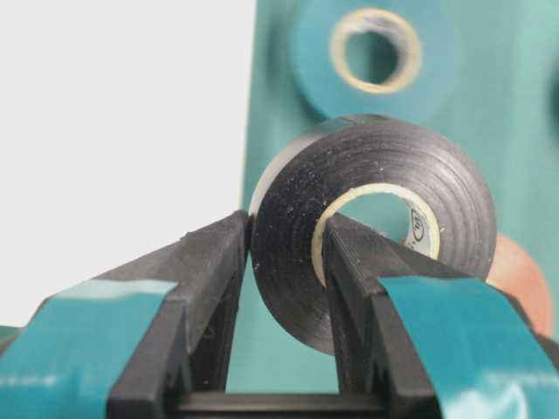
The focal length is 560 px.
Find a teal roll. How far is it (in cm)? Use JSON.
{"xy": [416, 26], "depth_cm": 24.3}
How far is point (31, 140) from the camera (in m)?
0.245
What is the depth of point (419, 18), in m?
0.243
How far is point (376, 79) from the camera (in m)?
0.256
